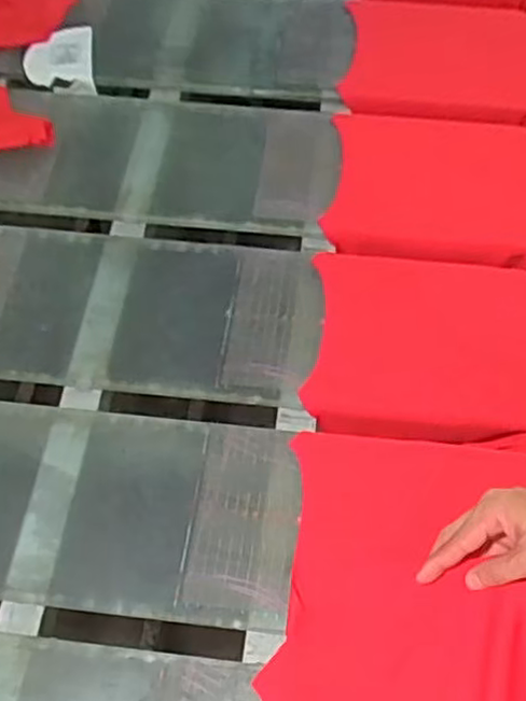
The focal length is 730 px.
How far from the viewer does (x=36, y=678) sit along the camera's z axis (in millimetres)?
571

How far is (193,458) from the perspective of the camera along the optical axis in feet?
2.284

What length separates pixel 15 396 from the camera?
2.537 feet

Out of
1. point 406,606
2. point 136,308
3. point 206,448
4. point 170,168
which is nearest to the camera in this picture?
point 406,606

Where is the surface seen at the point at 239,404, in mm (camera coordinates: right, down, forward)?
(-24, 58, 739)

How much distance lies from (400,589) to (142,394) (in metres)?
0.327

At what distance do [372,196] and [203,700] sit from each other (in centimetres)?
60.0

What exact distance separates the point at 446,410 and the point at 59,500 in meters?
0.388

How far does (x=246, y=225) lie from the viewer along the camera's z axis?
34.54 inches

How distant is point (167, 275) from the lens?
829 mm

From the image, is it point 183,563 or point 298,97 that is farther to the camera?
point 298,97

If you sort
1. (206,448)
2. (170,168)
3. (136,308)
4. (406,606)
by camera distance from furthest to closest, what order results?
(170,168), (136,308), (206,448), (406,606)

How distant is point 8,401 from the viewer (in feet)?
2.556

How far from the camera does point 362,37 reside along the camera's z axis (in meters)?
1.056

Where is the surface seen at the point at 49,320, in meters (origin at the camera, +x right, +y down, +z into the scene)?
(-0.224, -0.026, 0.783)

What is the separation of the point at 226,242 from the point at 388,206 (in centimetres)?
19.2

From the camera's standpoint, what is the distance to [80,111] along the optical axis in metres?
1.000

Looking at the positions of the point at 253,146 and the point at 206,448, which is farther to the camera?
the point at 253,146

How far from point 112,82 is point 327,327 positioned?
1.525ft

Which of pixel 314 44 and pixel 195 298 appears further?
pixel 314 44

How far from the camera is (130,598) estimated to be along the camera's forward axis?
0.615 meters

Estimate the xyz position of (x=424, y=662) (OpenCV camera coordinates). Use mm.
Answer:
(136, 262, 573)

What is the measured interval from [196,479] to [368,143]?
1.622 ft
